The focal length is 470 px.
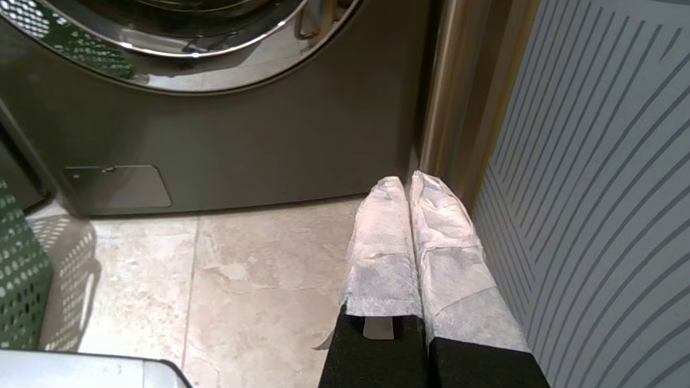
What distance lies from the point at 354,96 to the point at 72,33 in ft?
1.325

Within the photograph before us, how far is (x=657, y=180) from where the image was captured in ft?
0.664

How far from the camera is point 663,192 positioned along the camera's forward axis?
19.9 centimetres

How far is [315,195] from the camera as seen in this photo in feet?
3.085

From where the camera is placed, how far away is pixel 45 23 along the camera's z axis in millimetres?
637

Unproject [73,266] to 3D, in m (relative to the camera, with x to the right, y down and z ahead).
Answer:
(-0.493, 0.132, 0.872)

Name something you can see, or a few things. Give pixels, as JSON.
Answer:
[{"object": "striped glass partition", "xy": [667, 165]}]

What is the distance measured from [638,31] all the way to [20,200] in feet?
3.424

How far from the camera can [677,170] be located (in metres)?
0.190

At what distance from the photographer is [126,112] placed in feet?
2.473

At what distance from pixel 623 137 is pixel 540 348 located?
0.177 metres

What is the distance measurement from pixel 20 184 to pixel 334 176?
23.27 inches

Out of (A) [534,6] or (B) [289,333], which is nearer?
(A) [534,6]

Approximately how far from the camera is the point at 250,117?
783 millimetres

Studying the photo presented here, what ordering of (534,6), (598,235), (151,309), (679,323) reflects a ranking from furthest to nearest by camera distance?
(151,309) → (534,6) → (598,235) → (679,323)

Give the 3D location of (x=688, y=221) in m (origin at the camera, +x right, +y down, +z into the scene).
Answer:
(0.141, 0.011, 0.185)

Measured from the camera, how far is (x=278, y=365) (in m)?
0.745

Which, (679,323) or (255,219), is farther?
(255,219)
